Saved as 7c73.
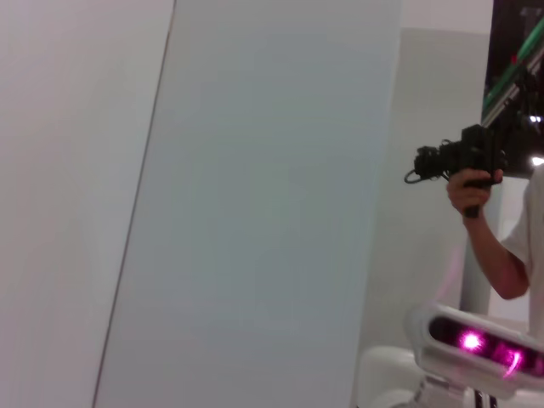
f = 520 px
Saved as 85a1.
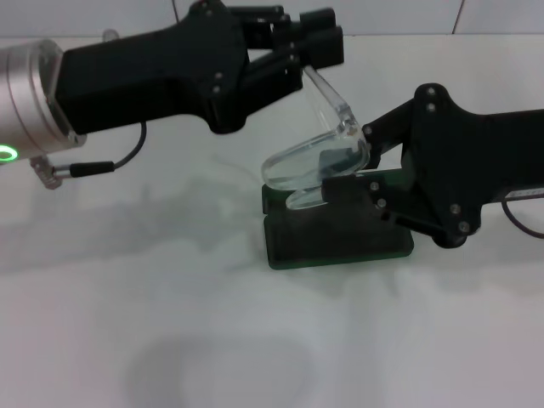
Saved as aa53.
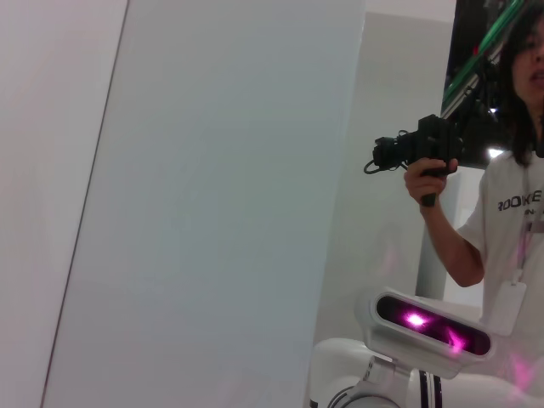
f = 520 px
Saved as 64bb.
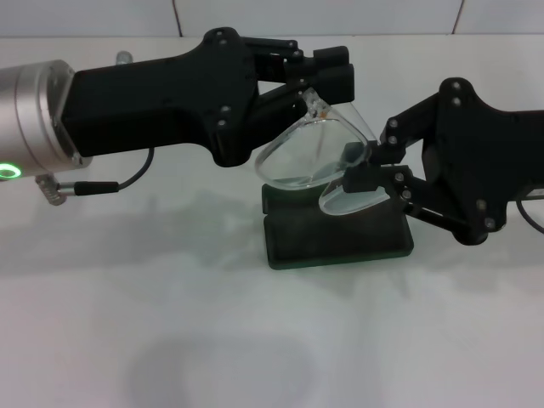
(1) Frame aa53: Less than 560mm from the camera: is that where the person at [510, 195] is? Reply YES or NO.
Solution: NO
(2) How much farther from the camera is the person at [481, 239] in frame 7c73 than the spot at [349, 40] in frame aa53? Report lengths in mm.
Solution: 306
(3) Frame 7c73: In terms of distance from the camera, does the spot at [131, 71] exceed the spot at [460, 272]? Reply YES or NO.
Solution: NO
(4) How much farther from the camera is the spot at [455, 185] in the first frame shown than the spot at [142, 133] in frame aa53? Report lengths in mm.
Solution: 269
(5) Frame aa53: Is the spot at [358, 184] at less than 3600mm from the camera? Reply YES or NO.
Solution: YES
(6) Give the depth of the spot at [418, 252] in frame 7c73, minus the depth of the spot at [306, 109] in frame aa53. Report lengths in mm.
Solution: 990
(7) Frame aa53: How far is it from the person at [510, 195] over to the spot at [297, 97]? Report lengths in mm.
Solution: 595
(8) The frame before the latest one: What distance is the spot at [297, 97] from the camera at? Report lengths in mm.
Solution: 807
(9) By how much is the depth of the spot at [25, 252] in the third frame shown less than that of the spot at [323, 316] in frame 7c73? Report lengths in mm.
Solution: 113
